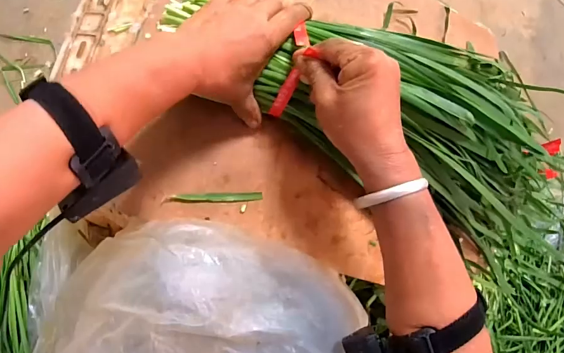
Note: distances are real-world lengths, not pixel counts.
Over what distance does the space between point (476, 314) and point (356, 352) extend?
0.10 metres

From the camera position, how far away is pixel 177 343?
10.98 inches

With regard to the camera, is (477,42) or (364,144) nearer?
(364,144)

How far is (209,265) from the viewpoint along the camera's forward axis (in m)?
0.30

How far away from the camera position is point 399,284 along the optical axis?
272 millimetres

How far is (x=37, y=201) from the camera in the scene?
0.20 meters

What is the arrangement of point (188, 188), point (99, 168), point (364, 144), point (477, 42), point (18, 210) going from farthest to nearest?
1. point (477, 42)
2. point (188, 188)
3. point (364, 144)
4. point (99, 168)
5. point (18, 210)

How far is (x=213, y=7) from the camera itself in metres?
0.32

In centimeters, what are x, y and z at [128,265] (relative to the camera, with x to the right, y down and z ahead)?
(-12.9, 7.3, 30.4)

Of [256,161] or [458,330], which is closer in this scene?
[458,330]

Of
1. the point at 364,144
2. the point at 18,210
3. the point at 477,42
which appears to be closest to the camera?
the point at 18,210

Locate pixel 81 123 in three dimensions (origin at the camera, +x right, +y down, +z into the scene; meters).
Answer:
(-0.121, -0.036, 0.214)

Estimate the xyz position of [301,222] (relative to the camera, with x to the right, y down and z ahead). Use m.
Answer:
(0.019, 0.046, 0.389)

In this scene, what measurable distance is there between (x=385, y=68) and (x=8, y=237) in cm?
26.3

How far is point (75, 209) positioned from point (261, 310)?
16.8 cm

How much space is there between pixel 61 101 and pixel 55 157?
0.04m

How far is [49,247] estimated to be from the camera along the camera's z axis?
46.7 centimetres

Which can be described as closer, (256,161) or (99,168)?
(99,168)

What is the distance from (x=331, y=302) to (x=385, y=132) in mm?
162

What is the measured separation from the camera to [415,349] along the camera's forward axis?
259 mm

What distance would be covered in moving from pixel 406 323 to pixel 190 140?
10.22 inches

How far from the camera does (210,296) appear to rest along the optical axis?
0.29 m

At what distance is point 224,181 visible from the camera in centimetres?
38.2
